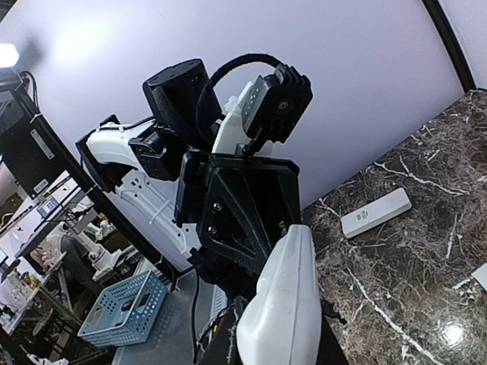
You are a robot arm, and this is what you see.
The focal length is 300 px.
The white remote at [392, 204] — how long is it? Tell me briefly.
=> close to 13.5 centimetres
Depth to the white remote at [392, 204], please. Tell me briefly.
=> Roughly 52.0 centimetres.
